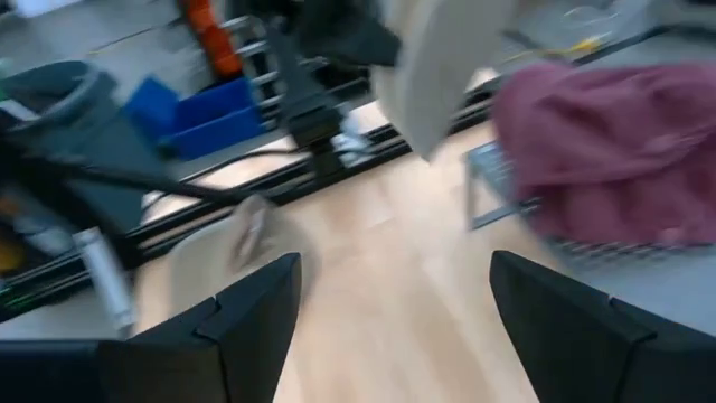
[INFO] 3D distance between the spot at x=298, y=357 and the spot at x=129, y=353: 44.5 cm
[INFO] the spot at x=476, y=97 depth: 66.8 cm
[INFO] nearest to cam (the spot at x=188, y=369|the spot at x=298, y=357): the spot at x=188, y=369
